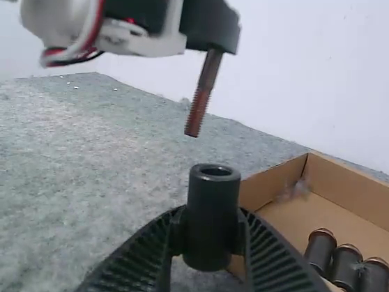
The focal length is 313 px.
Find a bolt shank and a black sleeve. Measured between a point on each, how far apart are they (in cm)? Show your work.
Bolt shank: pixel (203, 95), depth ≈ 16.4 cm
Black sleeve: pixel (210, 214), depth ≈ 10.9 cm
Offset across the image ≈ 5.1 cm
Depth offset = 16.4 − 10.9 = 5.5 cm
Straight-line distance = √(offset across the image² + depth offset²) = √(5.1² + 5.5²) = 7.5 cm
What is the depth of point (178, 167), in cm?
34.9
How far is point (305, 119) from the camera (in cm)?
45.5
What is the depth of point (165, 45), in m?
0.115
